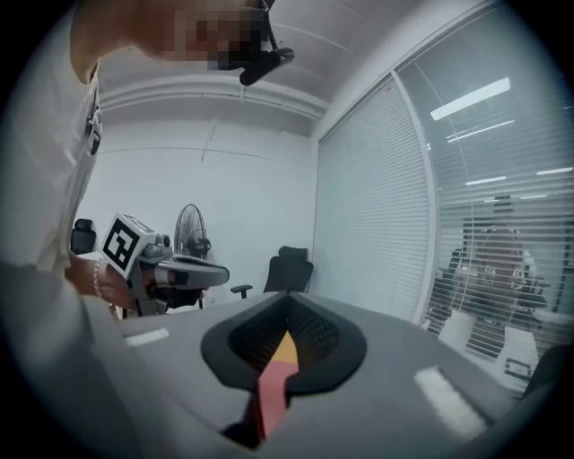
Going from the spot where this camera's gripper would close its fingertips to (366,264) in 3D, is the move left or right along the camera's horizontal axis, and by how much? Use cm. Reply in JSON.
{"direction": "right", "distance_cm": 49.1}

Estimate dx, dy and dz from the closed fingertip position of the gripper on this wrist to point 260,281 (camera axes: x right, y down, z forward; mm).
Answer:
(-327, 607, 1445)

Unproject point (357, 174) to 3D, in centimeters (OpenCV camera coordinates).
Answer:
(50.0, -38.4, 88.2)

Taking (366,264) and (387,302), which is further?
(366,264)

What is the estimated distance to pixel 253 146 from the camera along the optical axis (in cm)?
152.2

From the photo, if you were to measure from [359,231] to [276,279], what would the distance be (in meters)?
0.990

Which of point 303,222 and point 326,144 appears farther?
point 303,222

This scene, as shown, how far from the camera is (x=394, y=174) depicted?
0.605m

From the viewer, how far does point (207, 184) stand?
1397mm

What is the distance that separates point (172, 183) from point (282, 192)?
4.457 ft

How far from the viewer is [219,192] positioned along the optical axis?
1431 mm

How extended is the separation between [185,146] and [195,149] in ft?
0.509

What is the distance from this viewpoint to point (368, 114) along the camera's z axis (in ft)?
2.419

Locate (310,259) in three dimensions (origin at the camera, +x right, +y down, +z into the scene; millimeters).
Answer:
(246, 352, 1447)

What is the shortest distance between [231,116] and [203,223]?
1562mm

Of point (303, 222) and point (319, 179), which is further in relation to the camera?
point (303, 222)

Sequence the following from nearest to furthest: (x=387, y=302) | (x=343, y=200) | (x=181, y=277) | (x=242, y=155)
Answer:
(x=181, y=277)
(x=387, y=302)
(x=343, y=200)
(x=242, y=155)

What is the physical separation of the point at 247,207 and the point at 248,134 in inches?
38.45

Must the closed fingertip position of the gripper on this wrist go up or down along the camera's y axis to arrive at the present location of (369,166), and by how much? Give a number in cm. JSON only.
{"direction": "up", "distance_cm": 45.8}

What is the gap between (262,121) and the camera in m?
1.549

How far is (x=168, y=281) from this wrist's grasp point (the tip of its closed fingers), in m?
0.171

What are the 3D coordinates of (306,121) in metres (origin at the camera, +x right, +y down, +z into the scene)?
(0.268, -1.577, 1.707)

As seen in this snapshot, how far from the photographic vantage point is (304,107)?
1289mm

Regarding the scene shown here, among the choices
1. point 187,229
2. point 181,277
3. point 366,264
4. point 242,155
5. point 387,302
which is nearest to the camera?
point 181,277

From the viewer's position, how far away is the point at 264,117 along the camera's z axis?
1.555m

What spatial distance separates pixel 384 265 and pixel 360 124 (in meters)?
1.029

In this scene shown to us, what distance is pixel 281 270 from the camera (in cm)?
145.0
